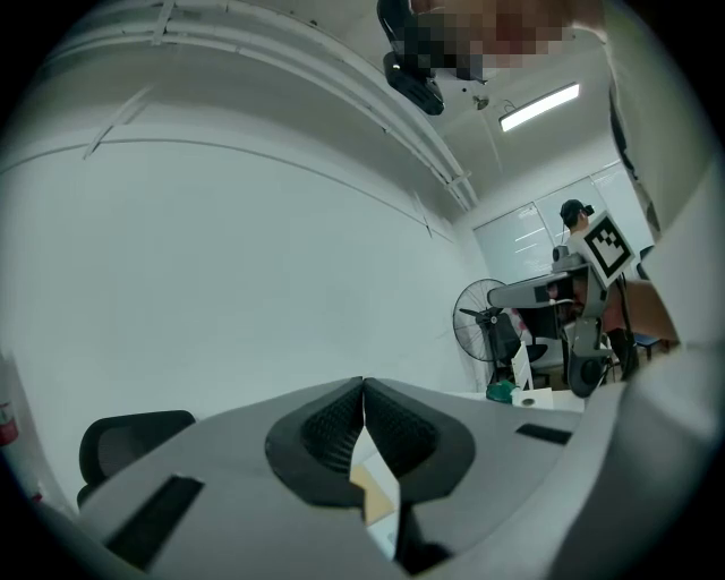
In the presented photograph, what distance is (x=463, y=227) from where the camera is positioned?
267.2 centimetres

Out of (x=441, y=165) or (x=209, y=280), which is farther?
(x=441, y=165)

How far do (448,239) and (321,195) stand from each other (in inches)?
80.47

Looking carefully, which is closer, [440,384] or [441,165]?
[440,384]

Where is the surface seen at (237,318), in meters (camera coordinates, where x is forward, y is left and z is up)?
(0.453, 0.379, -0.081)

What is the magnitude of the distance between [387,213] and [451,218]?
2237 mm

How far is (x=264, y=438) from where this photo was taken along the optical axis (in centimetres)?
4.5

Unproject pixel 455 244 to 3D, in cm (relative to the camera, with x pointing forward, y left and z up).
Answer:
(249.7, -152.7, 78.1)

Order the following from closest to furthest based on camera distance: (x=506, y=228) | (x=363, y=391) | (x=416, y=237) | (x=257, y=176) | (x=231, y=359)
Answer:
(x=363, y=391), (x=231, y=359), (x=257, y=176), (x=416, y=237), (x=506, y=228)

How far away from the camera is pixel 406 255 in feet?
4.058

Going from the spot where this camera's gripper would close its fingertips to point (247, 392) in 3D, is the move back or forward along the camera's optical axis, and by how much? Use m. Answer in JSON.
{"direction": "forward", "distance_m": 0.296}

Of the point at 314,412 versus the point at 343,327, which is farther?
the point at 343,327

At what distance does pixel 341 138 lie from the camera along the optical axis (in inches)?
48.83

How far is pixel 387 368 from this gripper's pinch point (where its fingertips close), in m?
0.755

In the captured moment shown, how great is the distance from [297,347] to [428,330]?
0.907m

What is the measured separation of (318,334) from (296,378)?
17.7 centimetres

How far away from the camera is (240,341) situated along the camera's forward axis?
0.442 m

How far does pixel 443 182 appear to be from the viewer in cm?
185.1

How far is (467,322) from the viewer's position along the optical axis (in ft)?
4.899

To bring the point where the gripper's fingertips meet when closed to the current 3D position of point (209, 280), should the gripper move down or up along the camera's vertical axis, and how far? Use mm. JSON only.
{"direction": "up", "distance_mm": 90}

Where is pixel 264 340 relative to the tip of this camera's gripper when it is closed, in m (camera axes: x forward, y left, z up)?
(0.379, 0.315, -0.099)

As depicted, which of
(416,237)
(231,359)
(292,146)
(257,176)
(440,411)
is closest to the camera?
(440,411)

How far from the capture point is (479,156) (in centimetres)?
224.8

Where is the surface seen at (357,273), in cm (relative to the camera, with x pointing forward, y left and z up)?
(84.7, 1.9, 9.4)

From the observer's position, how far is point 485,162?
2.206m

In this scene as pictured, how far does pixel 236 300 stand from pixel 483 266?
3.182 metres

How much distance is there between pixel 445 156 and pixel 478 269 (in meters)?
1.854
